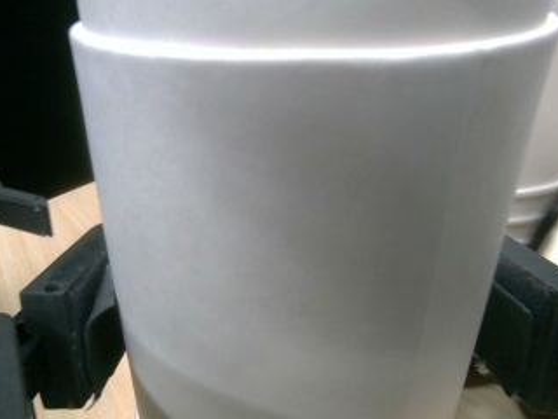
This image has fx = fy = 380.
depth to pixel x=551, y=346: 68 mm
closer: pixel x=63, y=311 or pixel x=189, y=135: pixel x=189, y=135
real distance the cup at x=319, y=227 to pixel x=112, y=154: 27 mm
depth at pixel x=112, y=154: 46 mm
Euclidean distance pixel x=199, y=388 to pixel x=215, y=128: 41 mm
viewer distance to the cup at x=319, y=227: 43 mm
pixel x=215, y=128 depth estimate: 39 mm
